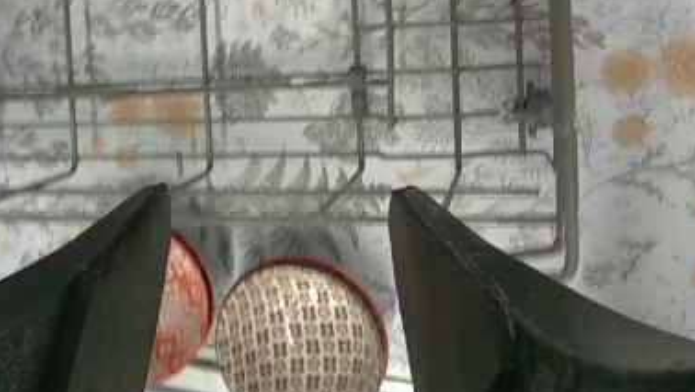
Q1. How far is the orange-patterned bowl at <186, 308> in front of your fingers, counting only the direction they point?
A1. To be level with the orange-patterned bowl at <186, 308>, the gripper must still advance 13.1 cm.

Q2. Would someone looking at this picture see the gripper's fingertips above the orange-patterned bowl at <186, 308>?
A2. Yes.

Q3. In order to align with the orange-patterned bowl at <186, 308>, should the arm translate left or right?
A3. In this image, the orange-patterned bowl at <186, 308> sits on the gripper's left.

